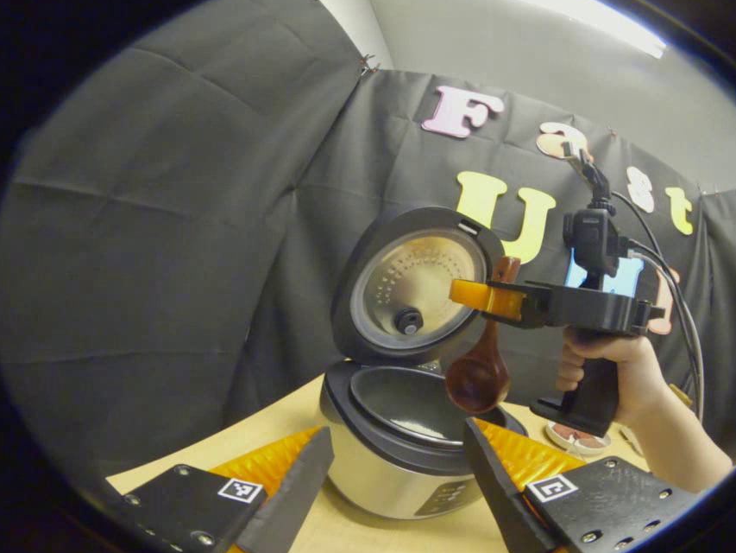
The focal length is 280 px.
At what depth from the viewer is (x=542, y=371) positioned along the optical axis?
0.78 m

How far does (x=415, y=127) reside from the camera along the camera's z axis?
3.096 feet

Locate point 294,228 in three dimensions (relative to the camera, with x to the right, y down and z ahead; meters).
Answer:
(-0.250, -0.185, 0.903)

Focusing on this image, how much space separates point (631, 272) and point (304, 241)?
4.088 ft

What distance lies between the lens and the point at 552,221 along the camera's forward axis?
2.665 feet

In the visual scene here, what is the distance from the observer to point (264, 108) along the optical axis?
26.00 inches

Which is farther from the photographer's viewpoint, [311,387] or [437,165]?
[437,165]

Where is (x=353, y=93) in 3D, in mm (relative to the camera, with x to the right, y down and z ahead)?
(-90, -911, 961)

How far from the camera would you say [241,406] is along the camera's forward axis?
815 millimetres

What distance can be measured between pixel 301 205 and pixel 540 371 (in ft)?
3.52

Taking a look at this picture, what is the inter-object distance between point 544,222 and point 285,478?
3.398 ft

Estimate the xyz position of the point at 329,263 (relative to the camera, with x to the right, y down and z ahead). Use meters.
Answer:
(-0.128, -0.047, 0.897)

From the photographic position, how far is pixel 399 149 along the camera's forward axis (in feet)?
3.06

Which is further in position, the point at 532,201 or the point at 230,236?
the point at 532,201

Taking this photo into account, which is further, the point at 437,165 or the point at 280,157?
the point at 437,165

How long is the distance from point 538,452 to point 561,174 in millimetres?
1127

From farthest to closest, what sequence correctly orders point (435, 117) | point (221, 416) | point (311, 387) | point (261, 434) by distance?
point (435, 117), point (221, 416), point (311, 387), point (261, 434)

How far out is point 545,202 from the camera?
32.28 inches

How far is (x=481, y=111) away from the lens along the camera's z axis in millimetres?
905

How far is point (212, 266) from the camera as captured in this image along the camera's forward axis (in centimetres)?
66.4

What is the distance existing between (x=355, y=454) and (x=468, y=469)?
10.9cm

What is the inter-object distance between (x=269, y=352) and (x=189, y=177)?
68.1cm

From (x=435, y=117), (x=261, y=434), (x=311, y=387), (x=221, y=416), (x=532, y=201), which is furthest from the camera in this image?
(x=435, y=117)
